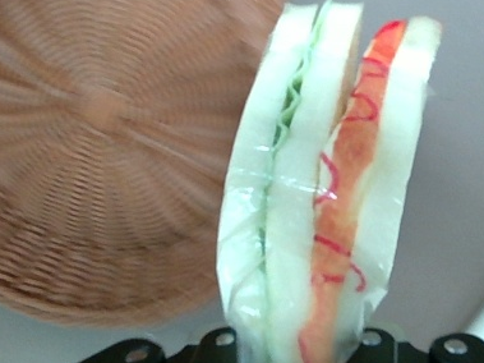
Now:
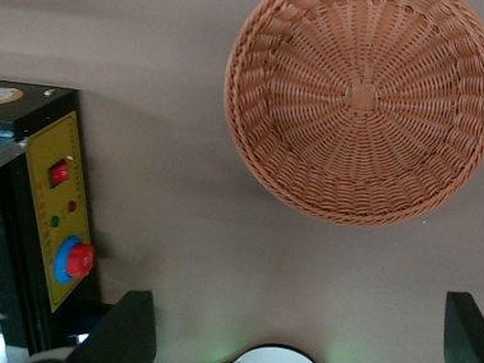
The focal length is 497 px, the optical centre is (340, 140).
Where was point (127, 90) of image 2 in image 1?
out of view
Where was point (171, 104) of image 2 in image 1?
out of view
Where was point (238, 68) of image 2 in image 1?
out of view
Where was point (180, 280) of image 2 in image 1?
out of view
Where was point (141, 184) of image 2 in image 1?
out of view
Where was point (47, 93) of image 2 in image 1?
out of view
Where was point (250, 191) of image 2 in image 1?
out of view
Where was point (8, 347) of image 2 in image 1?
out of view
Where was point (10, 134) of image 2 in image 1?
out of view
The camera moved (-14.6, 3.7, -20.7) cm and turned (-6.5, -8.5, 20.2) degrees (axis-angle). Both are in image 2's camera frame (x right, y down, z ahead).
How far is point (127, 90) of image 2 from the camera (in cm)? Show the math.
Match in image 1: out of view, so can't triangulate
Estimated depth: about 59.6 cm
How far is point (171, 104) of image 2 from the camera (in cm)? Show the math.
Match in image 1: out of view, so can't triangulate
Estimated depth: about 59.9 cm
